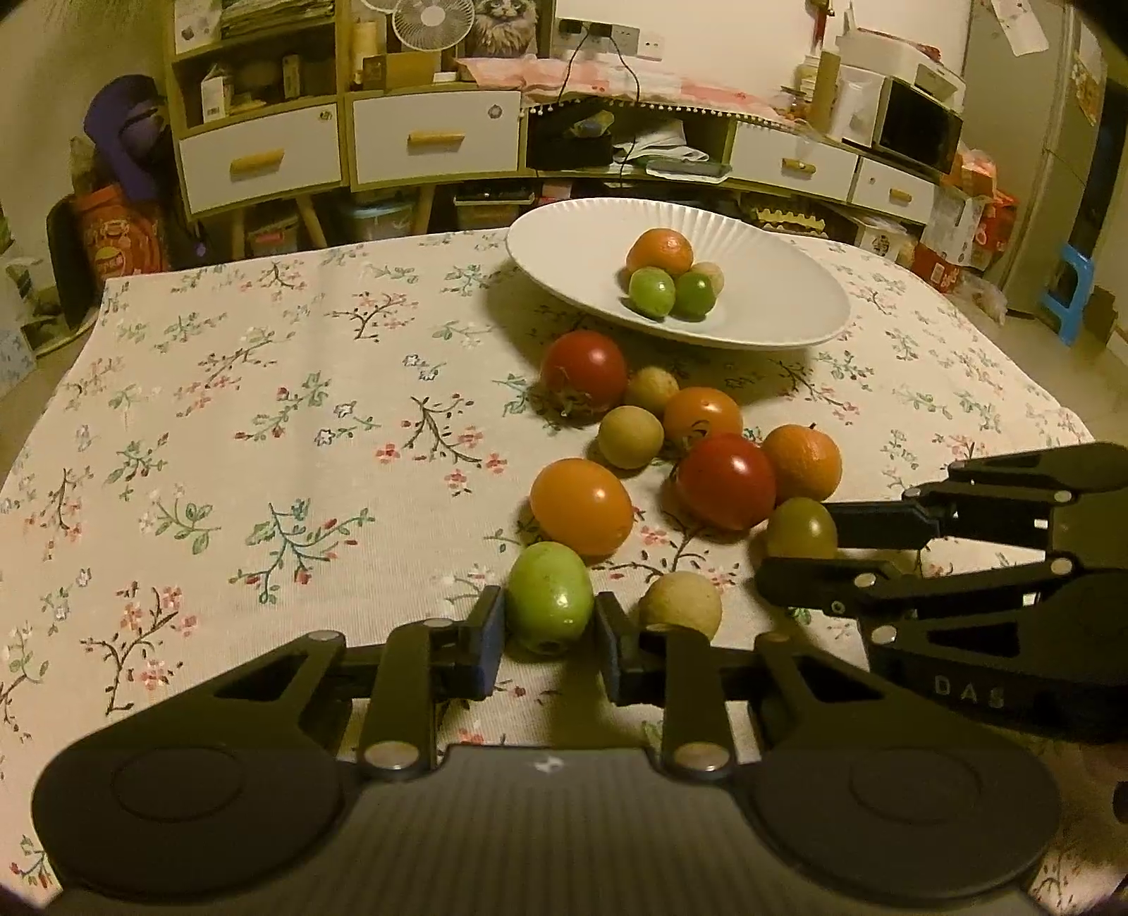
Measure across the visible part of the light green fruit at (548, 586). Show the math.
Physical size ≈ 3.4 cm
Opposite edges: (546, 542), (552, 653)
Apparent size = √((552 - 546)² + (653 - 542)²) = 111 px
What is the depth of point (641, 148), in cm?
106.8
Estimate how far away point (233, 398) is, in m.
0.23
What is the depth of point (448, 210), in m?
1.12
